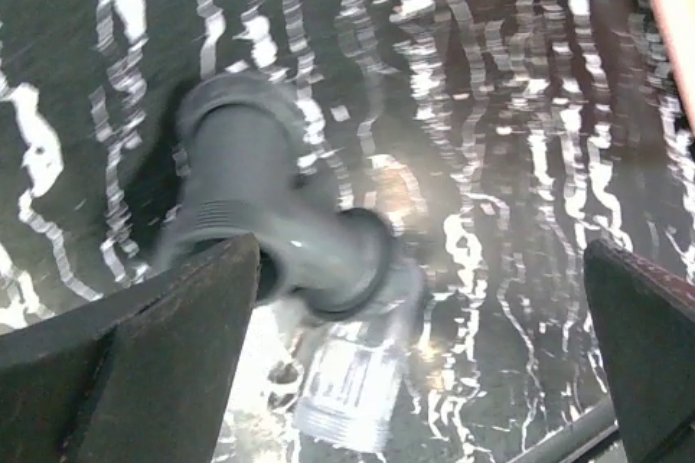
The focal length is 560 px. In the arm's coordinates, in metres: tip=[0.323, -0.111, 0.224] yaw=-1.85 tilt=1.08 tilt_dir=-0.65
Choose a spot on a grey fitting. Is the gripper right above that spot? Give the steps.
Grey fitting: pixel (258, 188)
Where the gripper would land: (278, 243)
Offset right in the picture ≈ -0.005 m
Offset up in the picture ≈ 0.025 m
Picture right, in the arm's axes = (cos(yaw), sin(yaw)) = (cos(-1.85), sin(-1.85)) = (-0.276, -0.961)
Picture up, in the arm's axes = (-sin(yaw), cos(yaw)) = (0.961, -0.276)
Move = offset right × picture right + offset up × picture up = -0.005 × (-0.276, -0.961) + 0.025 × (0.961, -0.276) = (0.025, -0.002) m
New position = tip + move = (0.323, -0.111) + (0.025, -0.002) = (0.348, -0.113) m
Length of the move = √(0.025² + (-0.002)²) = 0.025 m
Lined up (within 0.02 m)? 0.025 ≥ 0.02, so no
